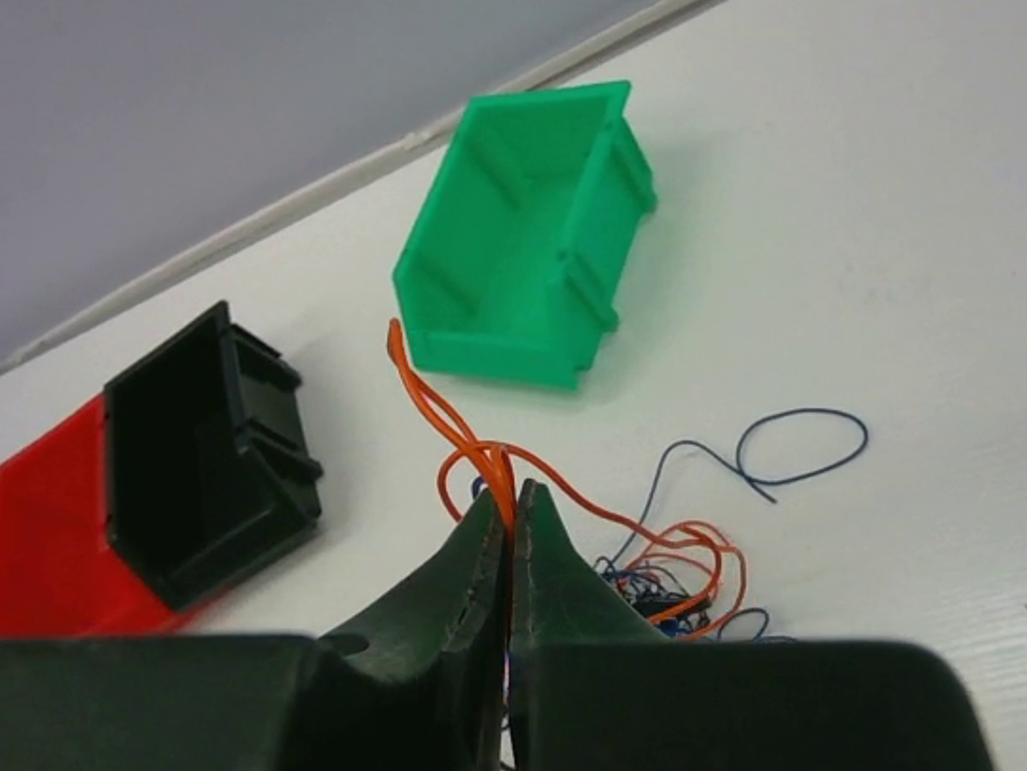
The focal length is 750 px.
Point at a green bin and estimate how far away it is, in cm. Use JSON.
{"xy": [541, 192], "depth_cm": 53.5}
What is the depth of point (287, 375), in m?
0.558
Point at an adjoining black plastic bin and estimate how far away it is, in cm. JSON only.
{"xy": [211, 475], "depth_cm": 56.7}
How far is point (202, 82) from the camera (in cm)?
59.5
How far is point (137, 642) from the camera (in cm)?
3.4
